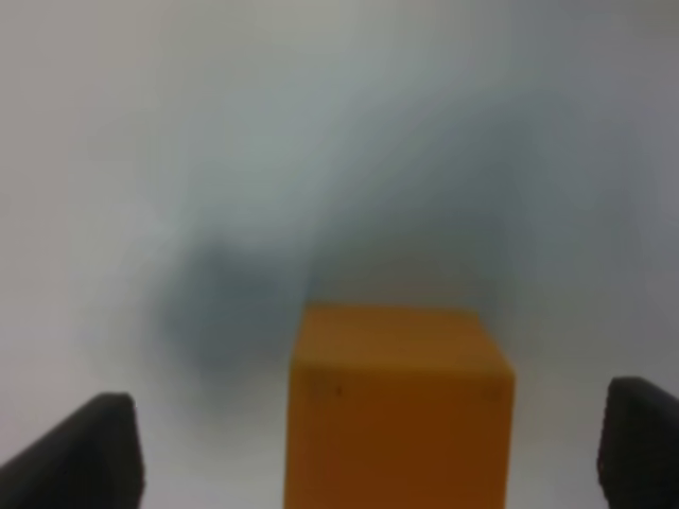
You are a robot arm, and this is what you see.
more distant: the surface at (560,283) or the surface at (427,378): The surface at (560,283).
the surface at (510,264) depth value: 6.5 in.
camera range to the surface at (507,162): 6.4 in.
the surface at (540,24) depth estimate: 6.1 in.
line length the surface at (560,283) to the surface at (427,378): 2.7 in.
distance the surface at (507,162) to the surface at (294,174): 2.1 in.
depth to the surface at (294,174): 6.3 in.
